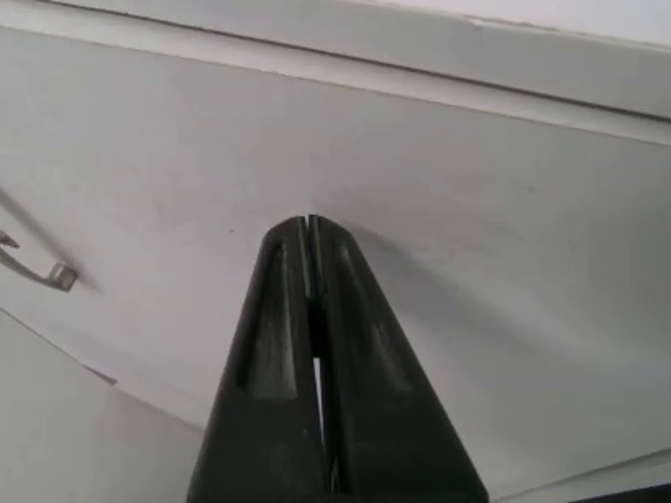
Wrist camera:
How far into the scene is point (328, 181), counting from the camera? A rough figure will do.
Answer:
Looks like 160 mm.
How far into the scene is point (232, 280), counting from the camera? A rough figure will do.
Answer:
Looks like 258 mm.
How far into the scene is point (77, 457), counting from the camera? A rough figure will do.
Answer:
Looks like 869 mm.
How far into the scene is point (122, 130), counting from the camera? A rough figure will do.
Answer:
Looks like 172 mm.
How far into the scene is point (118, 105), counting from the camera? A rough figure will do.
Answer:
Looks like 160 mm.
